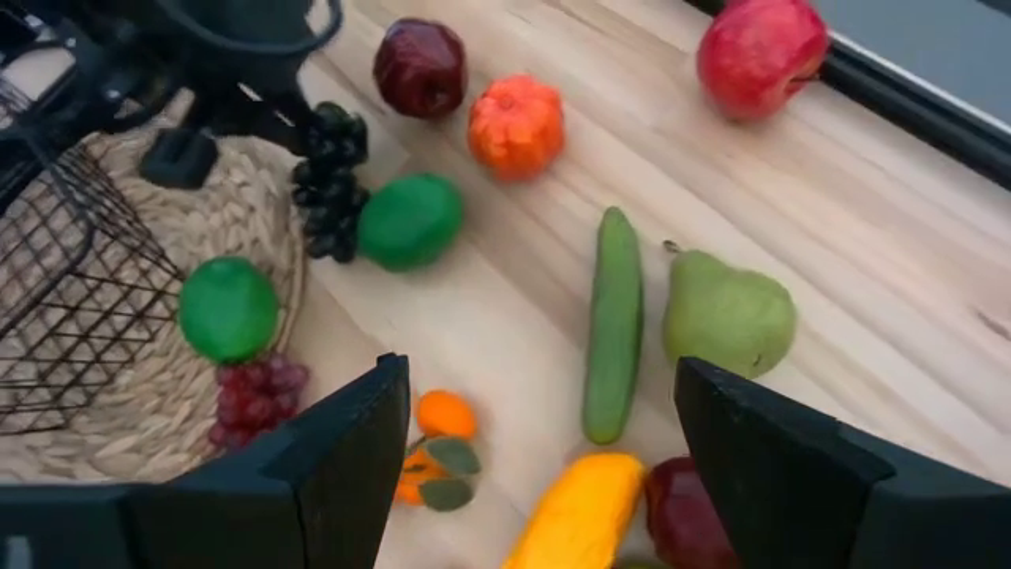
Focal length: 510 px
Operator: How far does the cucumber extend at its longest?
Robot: 15.8 cm or so.
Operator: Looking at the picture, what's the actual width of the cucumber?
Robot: Probably around 3.6 cm.
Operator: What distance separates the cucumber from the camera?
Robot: Roughly 34.5 cm.
